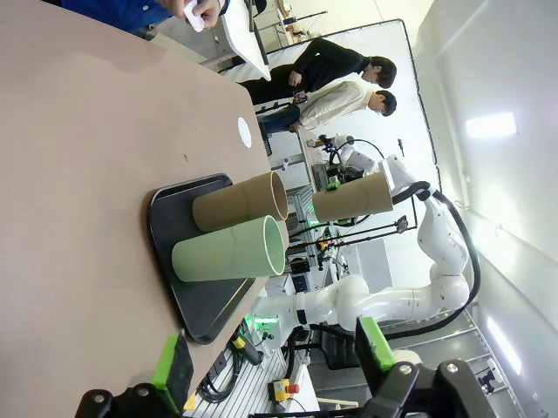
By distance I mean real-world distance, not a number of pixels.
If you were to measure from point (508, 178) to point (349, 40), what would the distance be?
2.30 m

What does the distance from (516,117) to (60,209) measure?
3.47m

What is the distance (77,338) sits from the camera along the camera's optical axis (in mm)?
259

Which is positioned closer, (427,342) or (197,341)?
(197,341)

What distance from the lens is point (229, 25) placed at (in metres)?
1.09

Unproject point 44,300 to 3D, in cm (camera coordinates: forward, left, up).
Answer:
(23.4, 21.4, -7.9)

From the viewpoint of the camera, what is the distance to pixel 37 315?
0.22 meters

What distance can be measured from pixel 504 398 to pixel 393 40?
4.48m

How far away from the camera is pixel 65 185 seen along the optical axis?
0.29 metres

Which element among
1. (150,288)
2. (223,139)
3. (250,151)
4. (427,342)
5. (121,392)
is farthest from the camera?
(427,342)

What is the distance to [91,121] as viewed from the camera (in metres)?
0.34

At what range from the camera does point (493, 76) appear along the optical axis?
252.8 cm

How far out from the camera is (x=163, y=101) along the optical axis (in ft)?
1.76

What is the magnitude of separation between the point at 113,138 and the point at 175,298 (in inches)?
9.58

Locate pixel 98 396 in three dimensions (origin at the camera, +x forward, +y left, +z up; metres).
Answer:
(0.080, 0.057, -0.059)

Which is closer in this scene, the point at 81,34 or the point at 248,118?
the point at 81,34

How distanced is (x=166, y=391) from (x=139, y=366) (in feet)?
0.99

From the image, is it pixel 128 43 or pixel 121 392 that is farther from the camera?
pixel 128 43

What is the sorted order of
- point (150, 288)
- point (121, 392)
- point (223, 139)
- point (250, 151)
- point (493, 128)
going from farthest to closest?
point (493, 128)
point (250, 151)
point (223, 139)
point (150, 288)
point (121, 392)

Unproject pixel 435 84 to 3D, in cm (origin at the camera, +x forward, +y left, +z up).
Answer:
(389.9, -233.8, 189.9)

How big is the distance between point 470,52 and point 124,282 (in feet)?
13.03

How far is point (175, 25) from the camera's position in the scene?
2.12m

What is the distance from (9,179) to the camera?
0.22m
